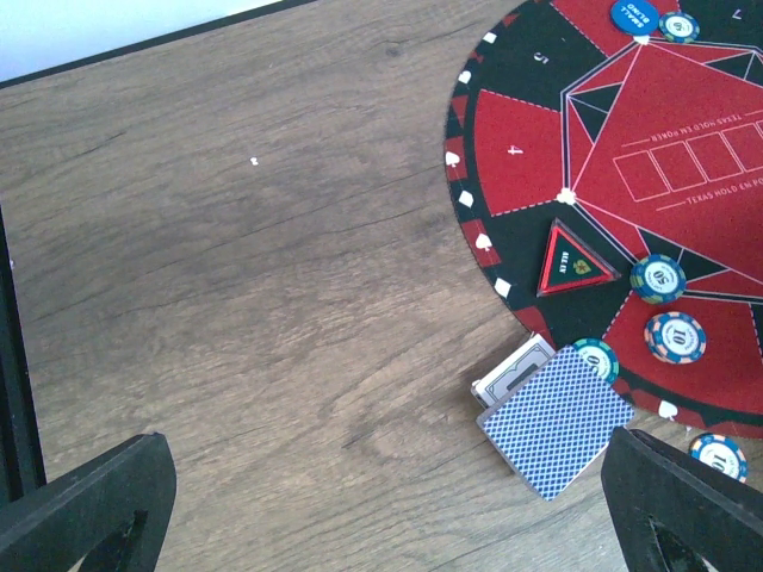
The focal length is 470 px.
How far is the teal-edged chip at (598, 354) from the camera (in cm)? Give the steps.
True size ≈ 3.6 cm
Endpoints: (584, 338), (616, 375)
Apparent size = √((616 - 584)² + (375 - 338)²) = 49 px
Distance = focal length × true size / apparent size = 470 × 3.6 / 49 = 34.5 cm
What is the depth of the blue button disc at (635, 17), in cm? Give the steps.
True size ≈ 4.8 cm
Endpoints: (612, 17), (658, 17)
Apparent size = 658 - 612 = 46 px
Distance = focal length × true size / apparent size = 470 × 4.8 / 46 = 49.0 cm
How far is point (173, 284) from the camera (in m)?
0.376
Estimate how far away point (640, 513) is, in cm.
8.2
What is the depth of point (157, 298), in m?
0.372
